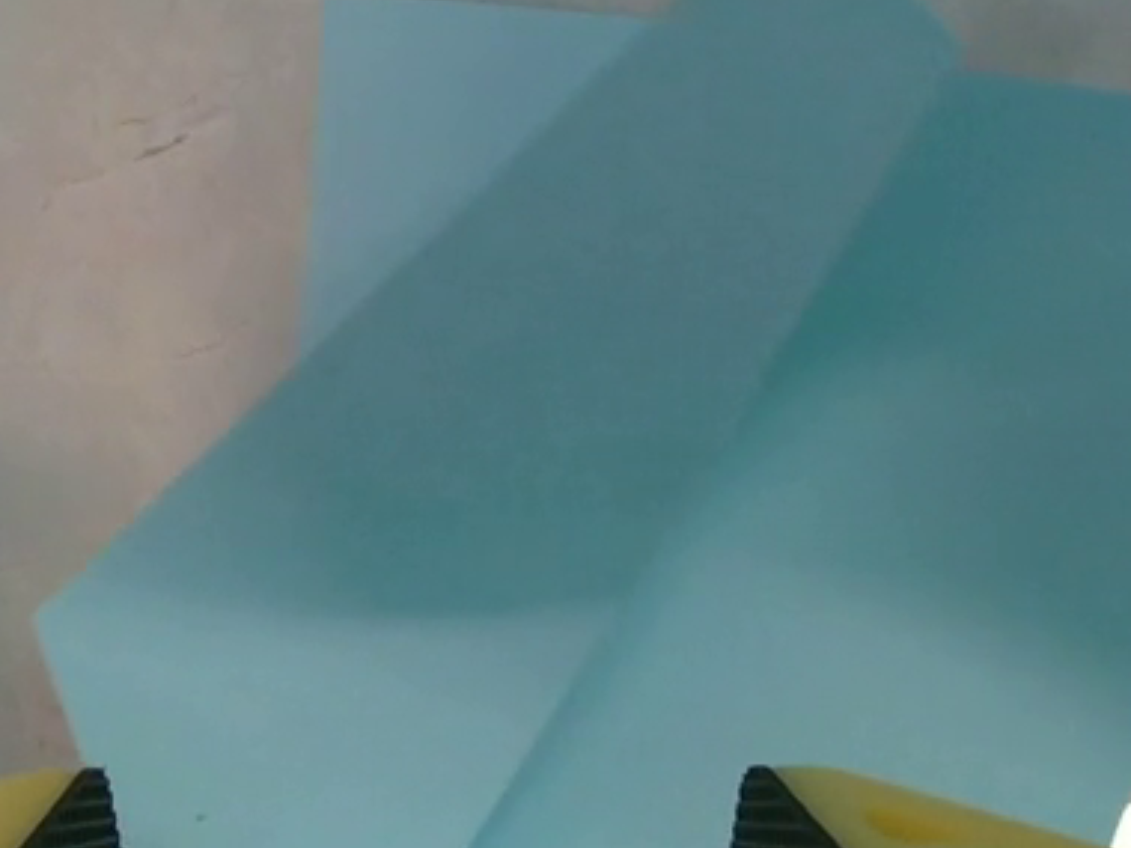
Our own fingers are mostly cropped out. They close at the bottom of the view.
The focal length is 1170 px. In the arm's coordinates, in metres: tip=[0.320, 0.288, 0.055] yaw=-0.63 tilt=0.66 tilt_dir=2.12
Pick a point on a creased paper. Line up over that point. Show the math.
Creased paper: pixel (718, 501)
Spot straight below the gripper: (646, 639)
Offset right in the image ≈ 0.007 m
Offset up in the image ≈ 0.018 m
Image right, in the arm's axes = (cos(yaw), sin(yaw)) = (cos(-0.63), sin(-0.63)) = (0.808, -0.589)
Image up, in the arm's axes = (-sin(yaw), cos(yaw)) = (0.589, 0.808)
Move = offset right × image right + offset up × image up = 0.007 × (0.808, -0.589) + 0.018 × (0.589, 0.808) = (0.016, 0.010) m
Goal = tip + move = (0.320, 0.288) + (0.016, 0.010) = (0.336, 0.298) m
Distance to move = √(0.016² + 0.010²) = 0.019 m
Lined up to begin with (within 0.02 m)? 0.019 < 0.02, so yes
